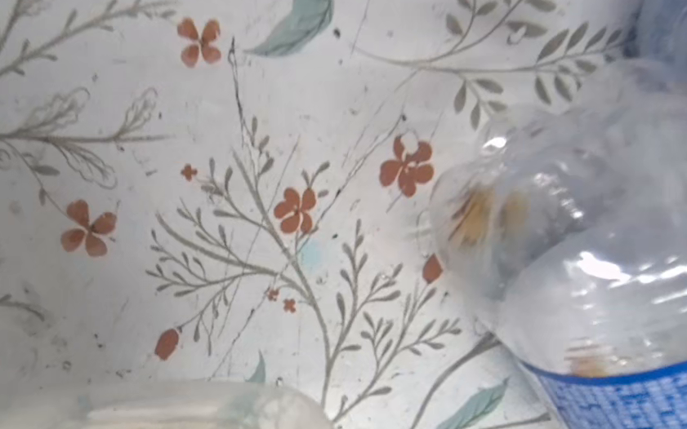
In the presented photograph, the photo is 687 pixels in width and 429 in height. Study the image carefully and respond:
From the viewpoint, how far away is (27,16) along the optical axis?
123 mm

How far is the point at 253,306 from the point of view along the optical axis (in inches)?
5.84

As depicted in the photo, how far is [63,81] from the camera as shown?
126mm

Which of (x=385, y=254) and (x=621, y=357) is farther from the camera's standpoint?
(x=385, y=254)

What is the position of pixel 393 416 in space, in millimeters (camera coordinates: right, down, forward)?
(13, 57, 168)

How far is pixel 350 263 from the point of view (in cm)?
16.1

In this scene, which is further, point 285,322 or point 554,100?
point 554,100

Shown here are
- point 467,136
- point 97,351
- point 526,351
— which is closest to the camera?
point 97,351

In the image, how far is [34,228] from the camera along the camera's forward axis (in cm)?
12.2

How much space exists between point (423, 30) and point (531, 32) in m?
0.034

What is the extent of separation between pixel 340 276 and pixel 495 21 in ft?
0.266

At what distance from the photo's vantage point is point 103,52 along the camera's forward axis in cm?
13.1

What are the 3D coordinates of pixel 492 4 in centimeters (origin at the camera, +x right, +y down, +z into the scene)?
(3.8, -5.4, 18.0)

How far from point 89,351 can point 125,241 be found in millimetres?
29

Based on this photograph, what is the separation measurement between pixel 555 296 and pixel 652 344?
0.020 metres

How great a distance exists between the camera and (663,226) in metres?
0.140

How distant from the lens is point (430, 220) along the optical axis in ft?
0.567

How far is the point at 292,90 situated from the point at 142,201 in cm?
4.9

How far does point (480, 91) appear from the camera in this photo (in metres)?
0.179

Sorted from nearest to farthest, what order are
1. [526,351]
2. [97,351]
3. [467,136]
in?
[97,351] < [526,351] < [467,136]

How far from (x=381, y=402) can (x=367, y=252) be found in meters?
0.042

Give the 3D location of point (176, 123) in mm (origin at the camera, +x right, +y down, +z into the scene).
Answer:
(-43, -22, 139)
